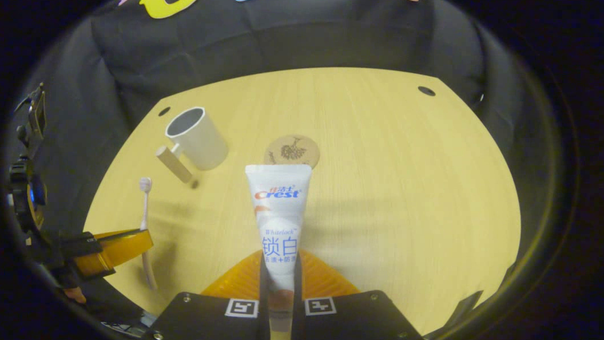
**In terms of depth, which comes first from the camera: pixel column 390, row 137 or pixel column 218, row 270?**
I'd say pixel column 218, row 270.

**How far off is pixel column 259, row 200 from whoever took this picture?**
Roughly 4.0 in from the viewpoint.

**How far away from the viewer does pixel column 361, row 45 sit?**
Estimated at 17.2 in.

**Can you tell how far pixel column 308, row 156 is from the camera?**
Roughly 10.8 in.

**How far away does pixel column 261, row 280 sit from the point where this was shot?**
3.5 in.

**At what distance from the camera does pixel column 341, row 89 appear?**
Its depth is about 15.9 in.

